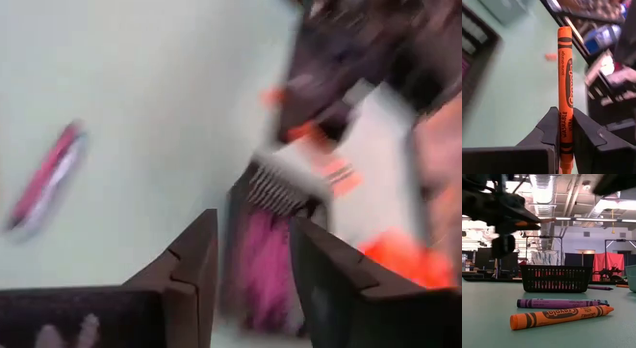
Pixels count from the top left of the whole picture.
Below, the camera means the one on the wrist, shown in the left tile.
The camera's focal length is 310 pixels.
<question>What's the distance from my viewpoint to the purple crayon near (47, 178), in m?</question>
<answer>0.220m</answer>
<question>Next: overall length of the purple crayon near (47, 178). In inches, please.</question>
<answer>3.9in</answer>
